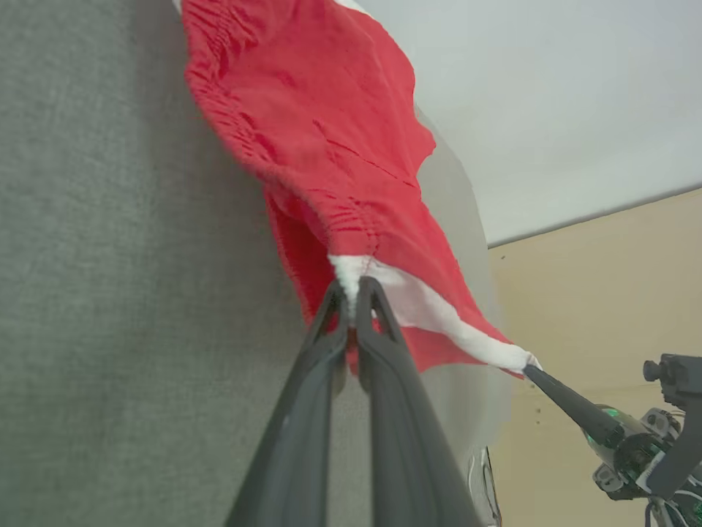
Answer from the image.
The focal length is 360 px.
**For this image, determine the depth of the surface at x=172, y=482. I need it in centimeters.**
Somewhere near 13.4 centimeters.

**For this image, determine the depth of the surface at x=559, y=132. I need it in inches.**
33.7 inches from the camera.

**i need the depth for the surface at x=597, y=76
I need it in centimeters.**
Maybe 72.5 centimeters.

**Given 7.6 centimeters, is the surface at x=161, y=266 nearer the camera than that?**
No

